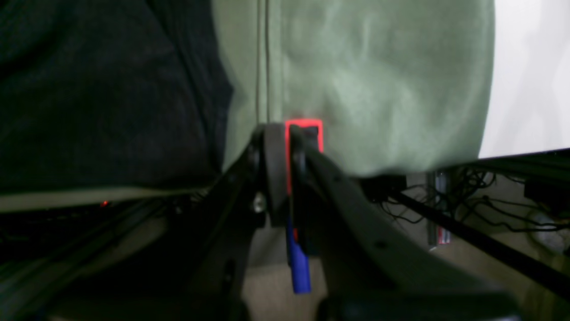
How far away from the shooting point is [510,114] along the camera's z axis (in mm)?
199

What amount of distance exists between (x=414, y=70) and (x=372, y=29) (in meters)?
0.046

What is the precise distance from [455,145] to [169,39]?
233 mm

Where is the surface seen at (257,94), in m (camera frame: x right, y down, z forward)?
(-0.021, -0.049, 0.181)

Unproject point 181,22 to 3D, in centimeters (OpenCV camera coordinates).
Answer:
(-7.2, -9.6, 17.0)

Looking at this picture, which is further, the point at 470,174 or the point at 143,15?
the point at 470,174

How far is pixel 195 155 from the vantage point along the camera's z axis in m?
0.177

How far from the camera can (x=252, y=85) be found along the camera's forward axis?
7.09 inches

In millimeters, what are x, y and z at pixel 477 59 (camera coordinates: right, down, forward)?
(152, -80, 191)

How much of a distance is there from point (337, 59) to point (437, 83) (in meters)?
0.082

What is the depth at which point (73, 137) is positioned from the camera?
0.540ft

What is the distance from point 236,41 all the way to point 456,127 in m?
0.185

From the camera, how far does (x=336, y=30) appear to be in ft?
0.601

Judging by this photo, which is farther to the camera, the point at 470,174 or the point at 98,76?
the point at 470,174

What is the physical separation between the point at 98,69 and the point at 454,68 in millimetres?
262

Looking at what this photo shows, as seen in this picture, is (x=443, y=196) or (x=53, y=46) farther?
(x=443, y=196)

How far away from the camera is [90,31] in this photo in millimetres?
162

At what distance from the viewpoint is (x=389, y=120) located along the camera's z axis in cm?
19.3

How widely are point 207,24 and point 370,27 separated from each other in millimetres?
121

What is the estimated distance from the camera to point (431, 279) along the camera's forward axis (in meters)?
0.048

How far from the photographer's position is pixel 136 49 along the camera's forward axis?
16.6 cm
